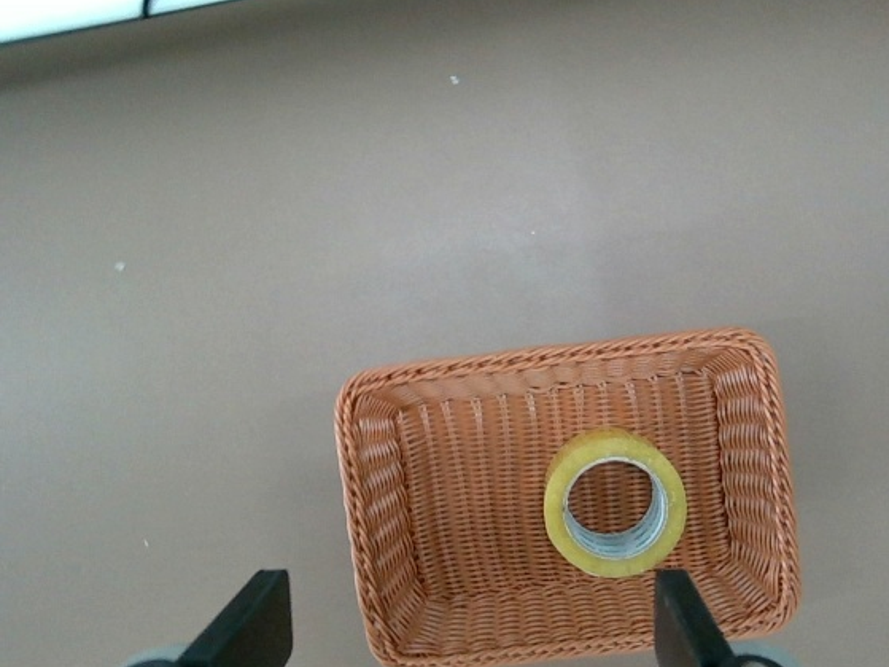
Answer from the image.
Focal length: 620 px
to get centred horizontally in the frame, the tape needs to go left.
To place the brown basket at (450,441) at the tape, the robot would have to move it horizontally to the right in the image.
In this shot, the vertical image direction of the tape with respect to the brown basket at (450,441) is down.
